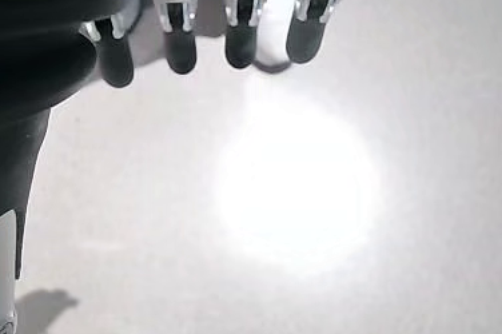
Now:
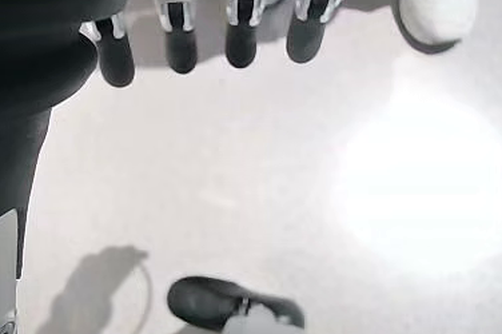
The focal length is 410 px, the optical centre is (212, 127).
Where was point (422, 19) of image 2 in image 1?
[263, 43]
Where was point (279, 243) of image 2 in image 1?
[159, 282]
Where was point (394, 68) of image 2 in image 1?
[247, 90]
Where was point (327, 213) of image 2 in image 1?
[203, 240]
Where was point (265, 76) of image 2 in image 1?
[125, 110]
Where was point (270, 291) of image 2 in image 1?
out of view
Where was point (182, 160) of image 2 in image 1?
[43, 212]
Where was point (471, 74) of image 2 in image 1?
[312, 89]
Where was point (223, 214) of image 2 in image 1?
[96, 263]
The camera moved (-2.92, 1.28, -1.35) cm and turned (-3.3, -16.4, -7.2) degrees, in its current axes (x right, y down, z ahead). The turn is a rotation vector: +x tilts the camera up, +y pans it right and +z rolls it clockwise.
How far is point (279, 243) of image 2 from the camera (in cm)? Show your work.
Same point in image 1: (159, 282)
Lens distortion: small
Corrected for the turn = (159, 282) rotated by (3.3, 16.4, 7.2) degrees = (260, 255)
Parallax in x = 260 - 279 = -19 px
Pixels from centre = 260 - 212 = 48 px
Depth = (focal length * move right - pixels from centre * move ahead) / parallax = (410 * (-2.92) - 48 * (-1.35)) / (-19) = (-1197.2 - (-64.8)) / (-19) = -1132.4 / (-19) = 59.6 cm
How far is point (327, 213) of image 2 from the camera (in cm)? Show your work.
Same point in image 1: (203, 240)
Lens distortion: small
Corrected for the turn = (203, 240) rotated by (3.3, 16.4, 7.2) degrees = (309, 223)
Parallax in x = 309 - 327 = -18 px
Pixels from centre = 309 - 212 = 97 px
Depth = (focal length * move right - pixels from centre * move ahead) / parallax = (410 * (-2.92) - 97 * (-1.35)) / (-18) = (-1197.2 - (-130.95)) / (-18) = -1066.25 / (-18) = 59.2 cm
